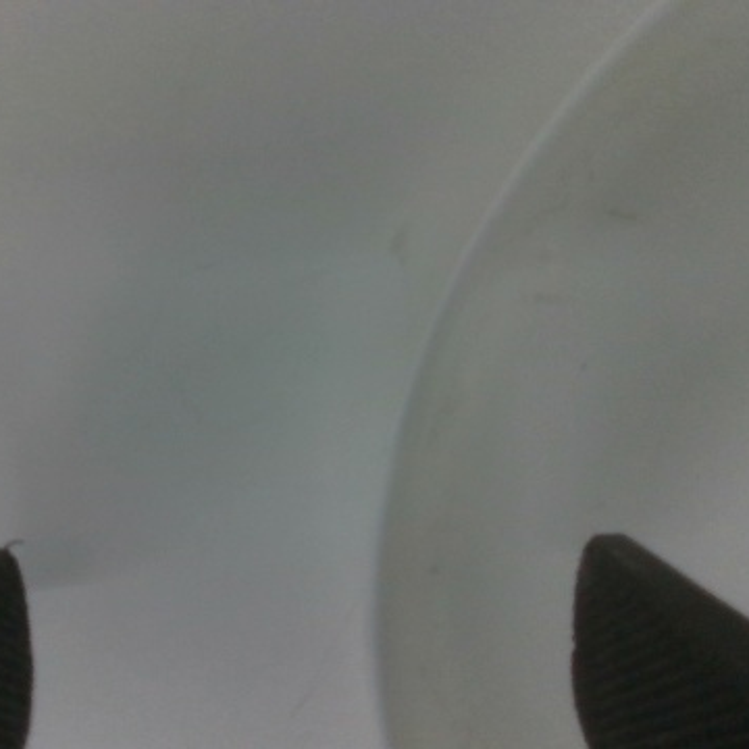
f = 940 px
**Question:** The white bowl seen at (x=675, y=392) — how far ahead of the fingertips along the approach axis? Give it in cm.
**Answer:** Around 2.6 cm

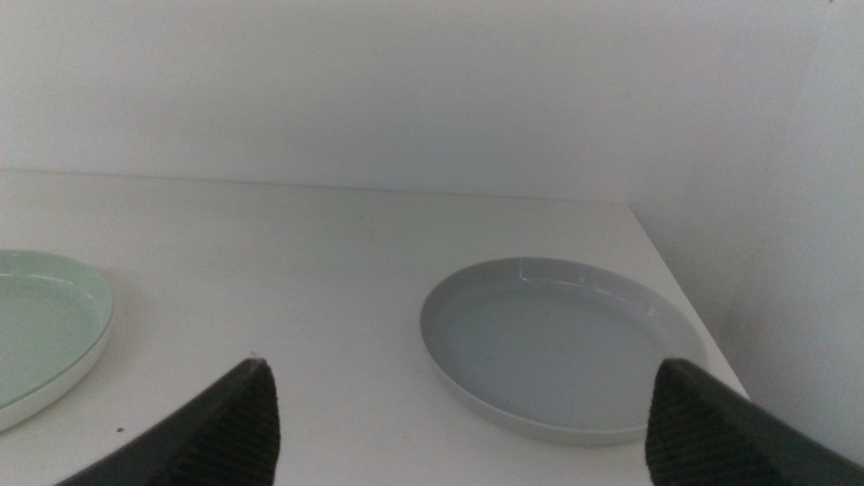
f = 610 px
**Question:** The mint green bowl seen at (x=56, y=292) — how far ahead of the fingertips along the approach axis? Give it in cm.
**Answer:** Around 28.6 cm

